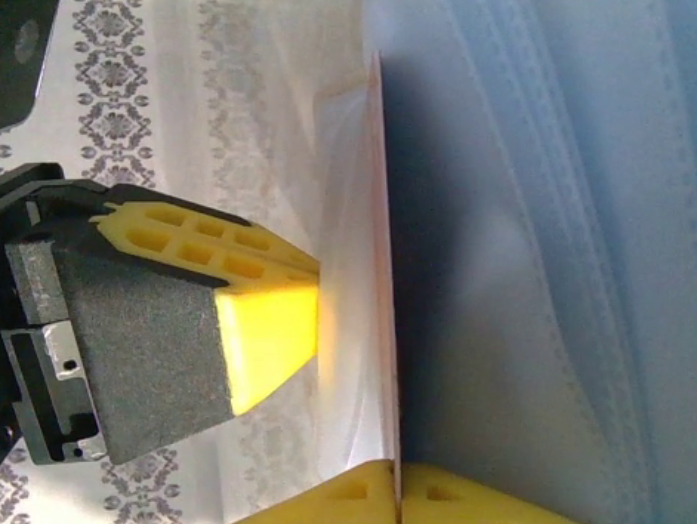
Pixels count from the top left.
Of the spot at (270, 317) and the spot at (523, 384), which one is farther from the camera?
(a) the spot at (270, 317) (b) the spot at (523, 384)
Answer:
a
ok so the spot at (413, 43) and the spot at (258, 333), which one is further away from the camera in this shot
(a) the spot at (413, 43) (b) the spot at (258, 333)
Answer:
b
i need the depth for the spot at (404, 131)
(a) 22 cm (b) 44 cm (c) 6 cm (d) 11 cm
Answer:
d
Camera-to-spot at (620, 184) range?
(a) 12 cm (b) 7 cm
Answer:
b
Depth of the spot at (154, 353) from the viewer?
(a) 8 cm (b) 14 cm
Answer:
b
